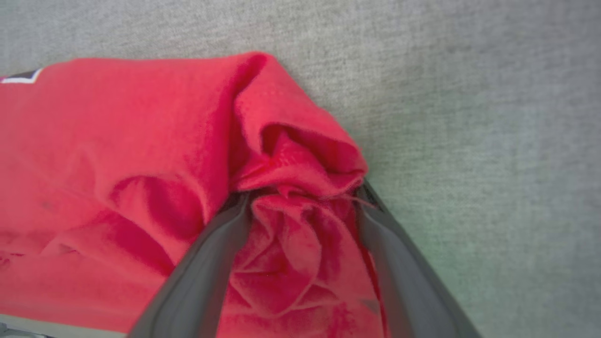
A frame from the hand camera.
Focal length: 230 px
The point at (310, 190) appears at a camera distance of 8.6 cm.
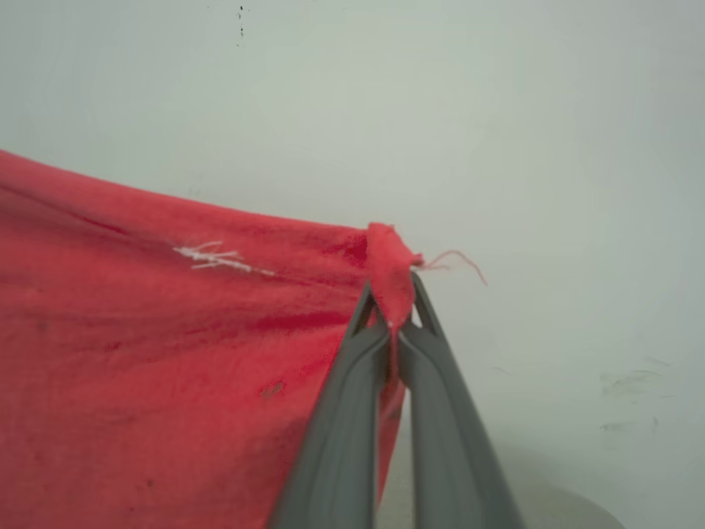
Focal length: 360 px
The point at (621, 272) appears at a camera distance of 44.8 cm.
